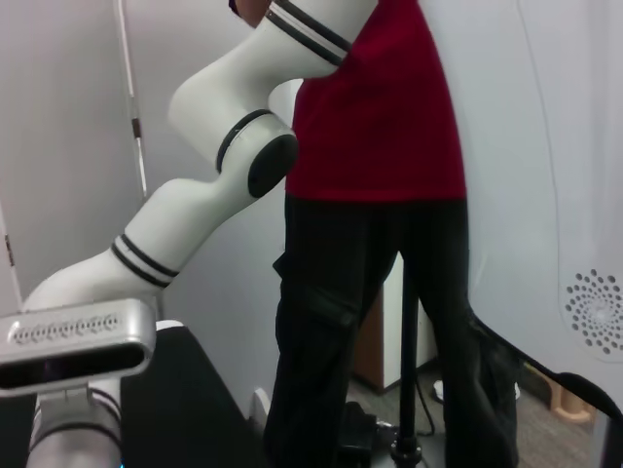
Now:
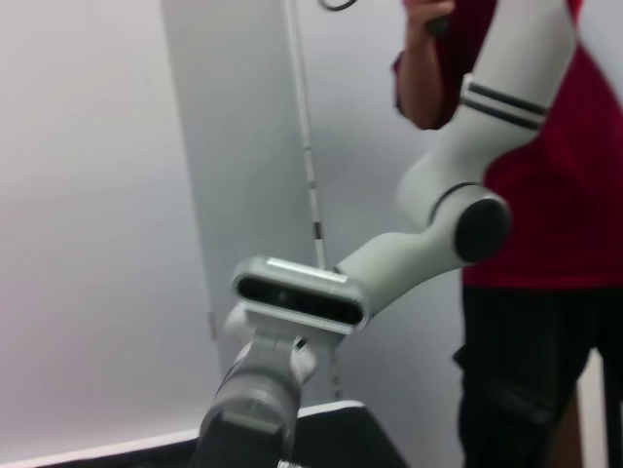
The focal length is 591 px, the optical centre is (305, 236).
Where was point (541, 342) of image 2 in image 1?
[352, 253]
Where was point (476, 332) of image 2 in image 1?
[295, 243]
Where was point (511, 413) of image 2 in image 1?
[323, 316]
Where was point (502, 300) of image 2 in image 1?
[320, 214]
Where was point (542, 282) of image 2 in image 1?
[356, 197]
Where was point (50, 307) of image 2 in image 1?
out of view
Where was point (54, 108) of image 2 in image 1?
out of view
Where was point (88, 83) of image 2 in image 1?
out of view
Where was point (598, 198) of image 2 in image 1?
[410, 118]
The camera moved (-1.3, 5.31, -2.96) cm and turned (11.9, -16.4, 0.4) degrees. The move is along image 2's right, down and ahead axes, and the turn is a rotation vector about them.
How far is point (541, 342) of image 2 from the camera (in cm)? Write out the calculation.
Same point in image 1: (352, 253)
Lens distortion: small
With the camera's turn undone = (352, 253) rotated by (-11.9, 16.4, -0.4) degrees = (537, 384)
Disparity in y = 384 − 342 = 42 px
Pixels from centre = 384 − 236 = 148 px
Depth = (focal length × move down − pixels from centre × move ahead) / disparity = (591 × 5.31 − 148 × (-2.96)) / 42 = (3138.21 − (-438.08)) / 42 = 3576.29 / 42 = 85.1 cm
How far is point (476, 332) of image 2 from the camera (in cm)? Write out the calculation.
Same point in image 1: (295, 243)
Lens distortion: small
With the camera's turn undone = (295, 243) rotated by (-11.9, 16.4, -0.4) degrees = (471, 371)
Disparity in y = 371 − 332 = 39 px
Pixels from centre = 371 − 236 = 135 px
Depth = (focal length × move down − pixels from centre × move ahead) / disparity = (591 × 5.31 − 135 × (-2.96)) / 39 = (3138.21 − (-399.6)) / 39 = 3537.81 / 39 = 90.7 cm
